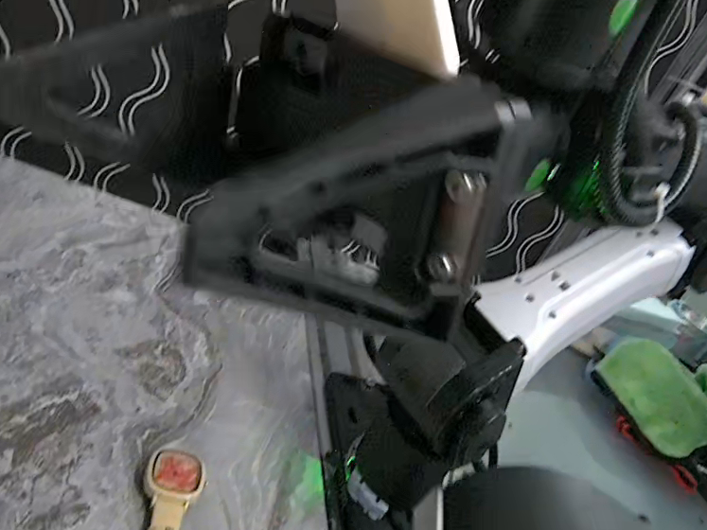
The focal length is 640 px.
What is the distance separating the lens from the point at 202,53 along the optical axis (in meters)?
0.23

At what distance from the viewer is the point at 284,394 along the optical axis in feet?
1.73

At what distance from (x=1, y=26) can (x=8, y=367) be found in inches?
12.19

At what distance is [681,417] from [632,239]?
39.1cm

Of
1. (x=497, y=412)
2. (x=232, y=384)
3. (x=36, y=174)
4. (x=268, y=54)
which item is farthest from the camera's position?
(x=36, y=174)

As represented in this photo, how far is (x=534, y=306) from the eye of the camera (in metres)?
0.42

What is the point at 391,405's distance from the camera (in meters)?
0.43

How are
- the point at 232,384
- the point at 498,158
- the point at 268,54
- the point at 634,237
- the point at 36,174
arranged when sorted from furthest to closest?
the point at 36,174 > the point at 232,384 > the point at 634,237 > the point at 268,54 > the point at 498,158

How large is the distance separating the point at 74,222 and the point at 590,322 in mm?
432

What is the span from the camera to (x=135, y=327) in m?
0.51

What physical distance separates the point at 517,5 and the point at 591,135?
0.07 metres

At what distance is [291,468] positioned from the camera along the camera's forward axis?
18.41 inches

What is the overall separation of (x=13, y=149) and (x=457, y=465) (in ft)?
1.69

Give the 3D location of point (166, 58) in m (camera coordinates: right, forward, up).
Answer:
(-0.061, 0.218, 0.065)

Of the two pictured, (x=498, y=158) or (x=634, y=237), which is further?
(x=634, y=237)

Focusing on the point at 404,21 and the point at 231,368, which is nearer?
the point at 404,21

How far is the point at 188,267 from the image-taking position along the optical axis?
0.428 ft

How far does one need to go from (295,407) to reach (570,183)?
1.019 feet

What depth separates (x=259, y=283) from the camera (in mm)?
142

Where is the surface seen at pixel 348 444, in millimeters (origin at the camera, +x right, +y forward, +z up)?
(-1, 488, -124)

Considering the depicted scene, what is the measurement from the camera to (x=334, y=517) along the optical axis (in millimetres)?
450

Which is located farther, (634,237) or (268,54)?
(634,237)

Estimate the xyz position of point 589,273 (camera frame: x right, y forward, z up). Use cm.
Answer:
(17.1, 44.1, -0.4)
